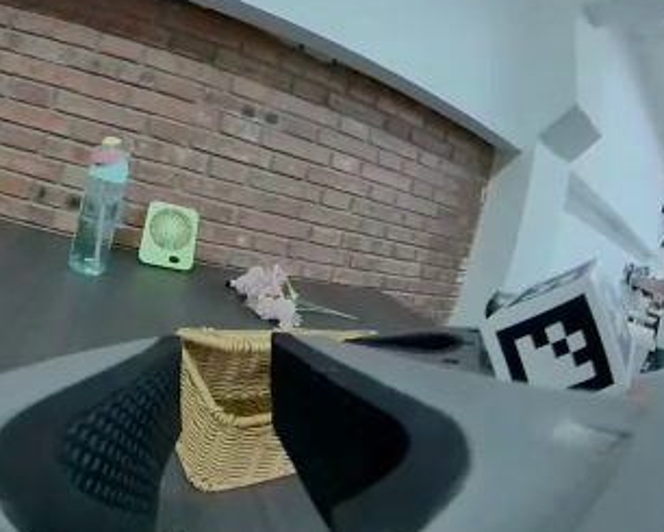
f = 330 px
Question: Compared with the box located at (233, 418), is pixel (265, 118) closer to the camera?
Answer: no

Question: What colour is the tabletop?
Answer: Dark grey

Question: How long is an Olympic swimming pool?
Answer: 50 metres

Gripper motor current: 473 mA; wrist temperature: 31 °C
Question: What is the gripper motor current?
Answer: The gripper motor current is 473 mA.

Question: What's the camera's distance to pixel (413, 157) in centimeters? Number only.
Answer: 116.9

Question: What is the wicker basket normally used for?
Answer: It is normally used for holding or carrying small items.

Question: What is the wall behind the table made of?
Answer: Reddish-brown bricks

